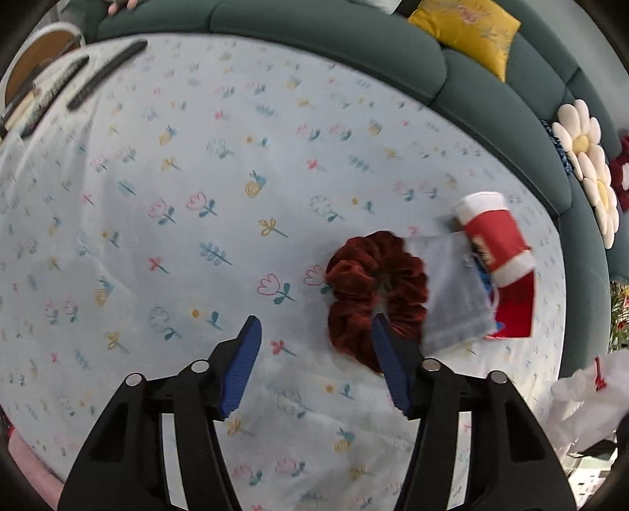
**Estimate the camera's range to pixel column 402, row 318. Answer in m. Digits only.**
0.148

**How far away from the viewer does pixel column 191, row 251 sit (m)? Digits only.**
0.144

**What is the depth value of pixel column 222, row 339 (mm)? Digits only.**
135

